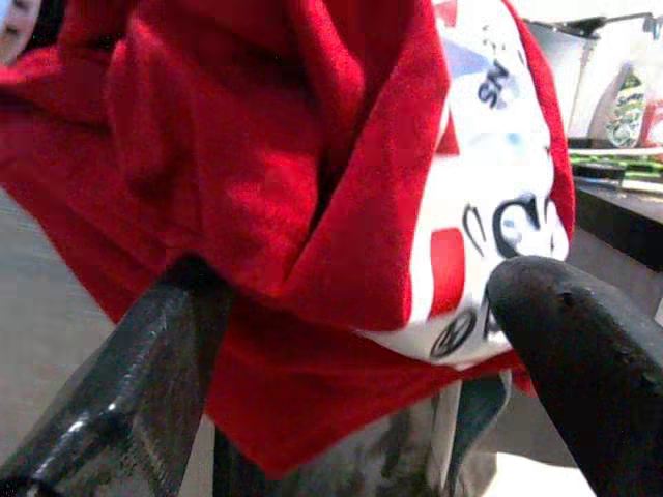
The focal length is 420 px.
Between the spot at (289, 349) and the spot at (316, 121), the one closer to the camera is the spot at (316, 121).
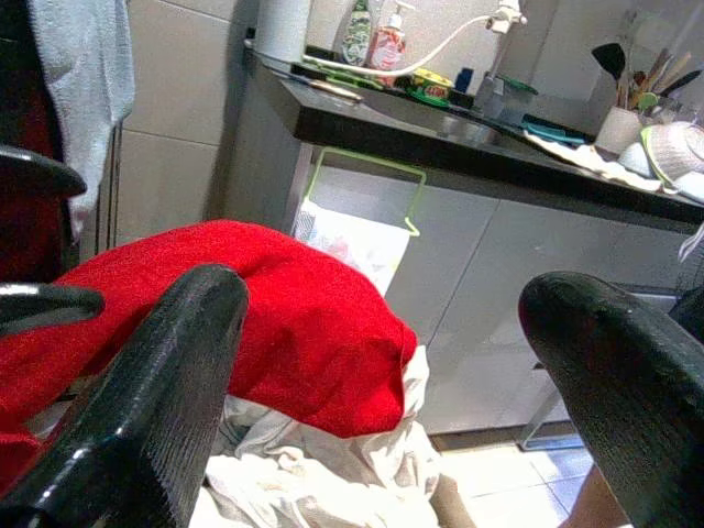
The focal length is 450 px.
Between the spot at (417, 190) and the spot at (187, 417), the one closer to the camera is the spot at (187, 417).
